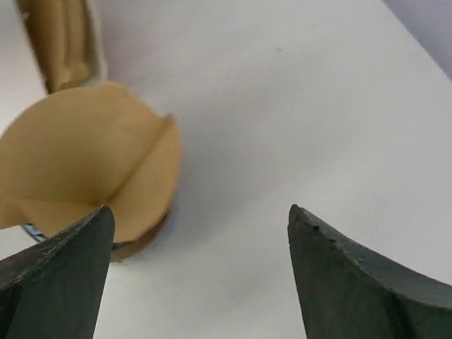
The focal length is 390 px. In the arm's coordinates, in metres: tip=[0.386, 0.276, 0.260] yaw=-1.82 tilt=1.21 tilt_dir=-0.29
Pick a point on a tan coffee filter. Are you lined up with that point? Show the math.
Tan coffee filter: at (86, 149)
Where the gripper would land if it went straight down: (176, 264)
Offset right in the image ≈ -0.065 m
Offset up in the image ≈ 0.059 m
Image right, in the arm's axes = (cos(yaw), sin(yaw)) = (cos(-1.82), sin(-1.82)) = (-0.247, -0.969)
Image up, in the arm's axes = (-sin(yaw), cos(yaw)) = (0.969, -0.247)
Move = offset right * image right + offset up * image up = -0.065 * (-0.247, -0.969) + 0.059 * (0.969, -0.247) = (0.073, 0.048) m
New position = tip + move = (0.386, 0.276) + (0.073, 0.048) = (0.459, 0.324) m
Length of the move = sqrt(0.073^2 + 0.048^2) = 0.087 m
Lined up (within 0.02 m)? 0.087 >= 0.02, so no
